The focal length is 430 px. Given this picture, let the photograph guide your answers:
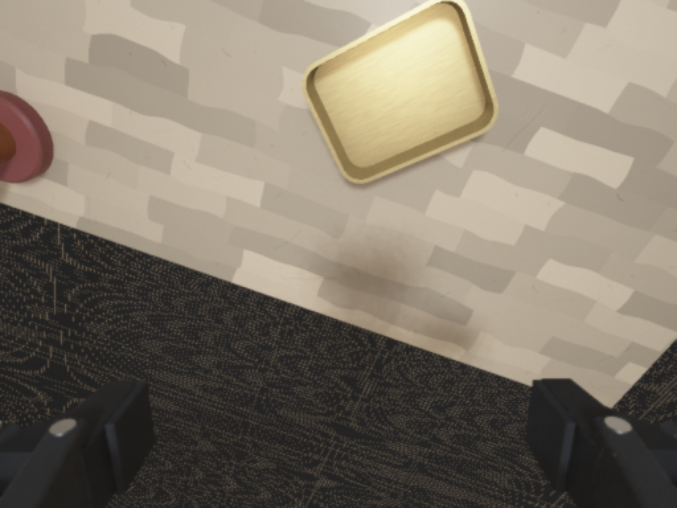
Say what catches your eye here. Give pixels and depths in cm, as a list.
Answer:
- tray [402, 91]: 37.4 cm

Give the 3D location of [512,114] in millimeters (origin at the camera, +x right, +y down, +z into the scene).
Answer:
(151, -121, 374)

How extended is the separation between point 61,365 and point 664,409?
2231mm

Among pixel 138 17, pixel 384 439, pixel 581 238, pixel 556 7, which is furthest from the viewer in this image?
pixel 384 439

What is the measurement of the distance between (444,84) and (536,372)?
340 mm

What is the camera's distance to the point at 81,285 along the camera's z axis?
1525 millimetres

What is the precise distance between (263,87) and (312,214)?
0.422 feet

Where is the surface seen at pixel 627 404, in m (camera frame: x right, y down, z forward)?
(0.982, 0.510, 1.465)

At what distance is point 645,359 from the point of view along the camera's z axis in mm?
471

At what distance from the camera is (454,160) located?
399 millimetres

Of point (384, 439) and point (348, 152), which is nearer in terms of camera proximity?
point (348, 152)

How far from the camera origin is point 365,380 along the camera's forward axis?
1564 mm

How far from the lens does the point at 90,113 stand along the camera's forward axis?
1.382ft

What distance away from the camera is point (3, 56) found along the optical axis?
40.6 cm

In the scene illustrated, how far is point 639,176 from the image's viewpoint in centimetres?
38.5

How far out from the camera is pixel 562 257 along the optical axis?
0.429 m

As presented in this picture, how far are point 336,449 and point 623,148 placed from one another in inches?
65.29

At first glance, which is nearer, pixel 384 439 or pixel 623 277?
pixel 623 277
